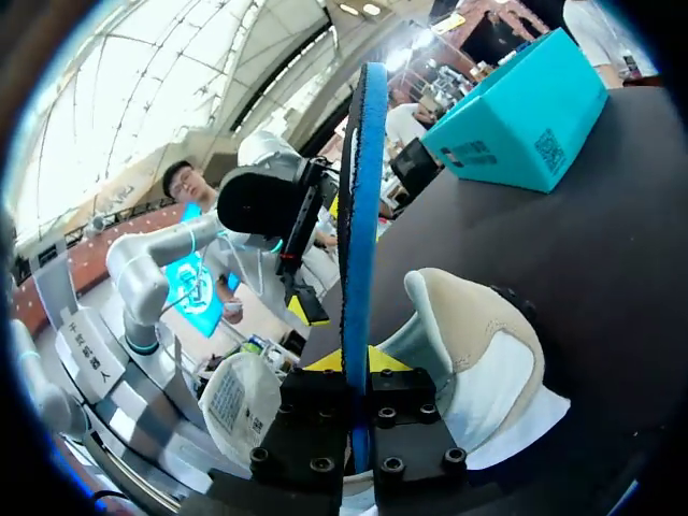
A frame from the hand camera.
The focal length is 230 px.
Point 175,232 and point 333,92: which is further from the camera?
point 333,92
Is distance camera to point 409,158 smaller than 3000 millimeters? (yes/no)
Yes
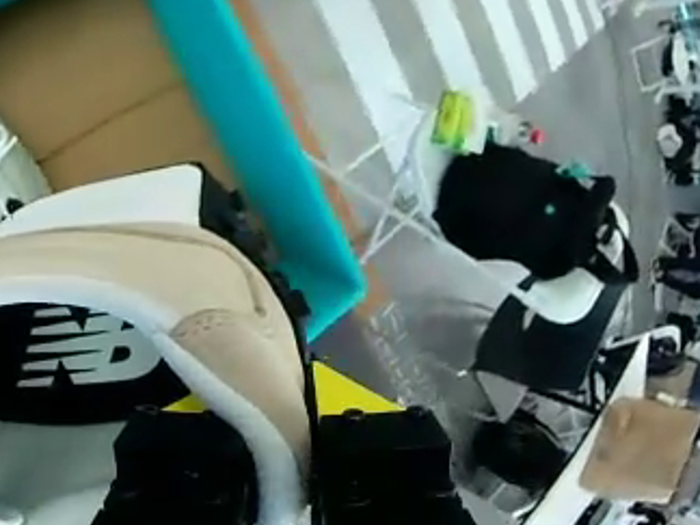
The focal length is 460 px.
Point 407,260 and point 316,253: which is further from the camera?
point 407,260
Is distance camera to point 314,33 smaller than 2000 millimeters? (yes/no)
Yes
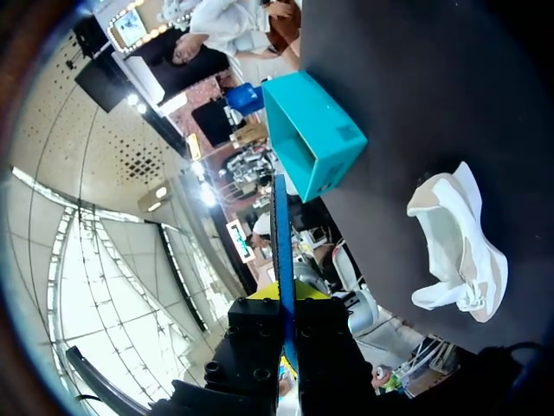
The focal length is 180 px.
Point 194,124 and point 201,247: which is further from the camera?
point 201,247
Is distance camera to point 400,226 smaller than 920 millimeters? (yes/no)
Yes
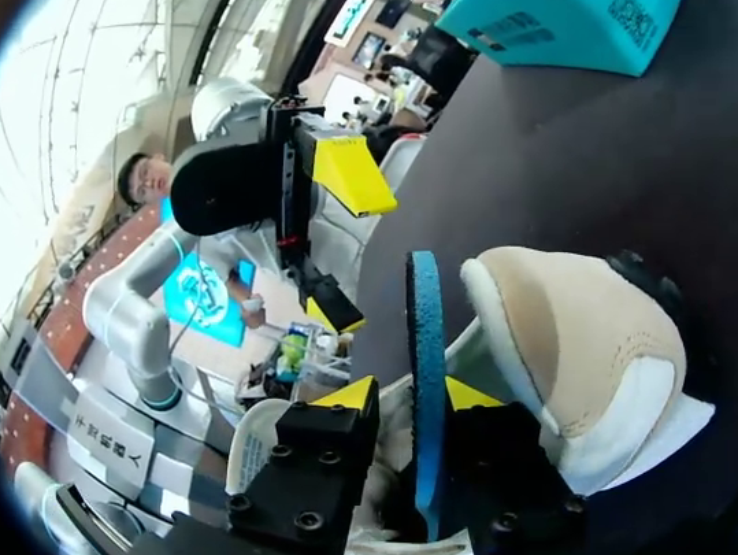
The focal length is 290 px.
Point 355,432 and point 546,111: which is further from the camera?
point 546,111
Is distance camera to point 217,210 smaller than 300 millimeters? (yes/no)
Yes
